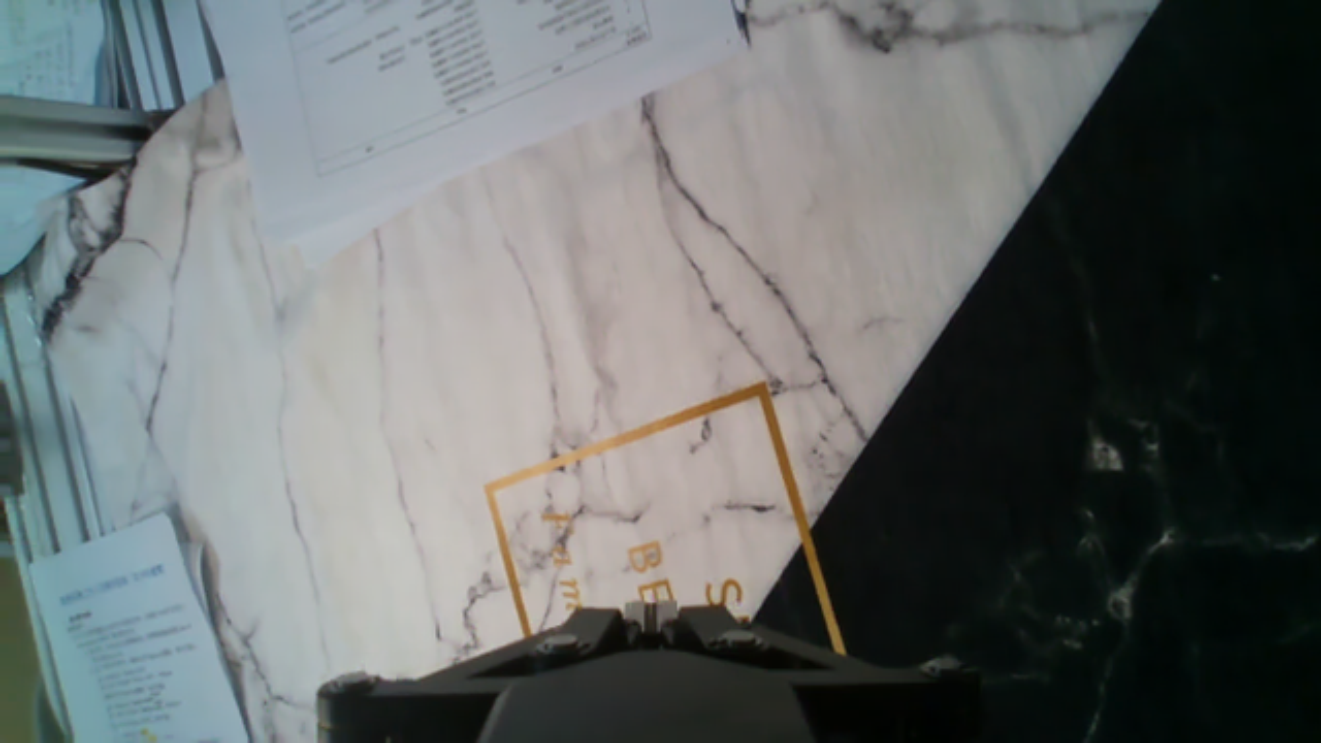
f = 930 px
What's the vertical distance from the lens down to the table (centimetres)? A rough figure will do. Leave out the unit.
39
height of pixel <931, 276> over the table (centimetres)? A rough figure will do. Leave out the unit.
0
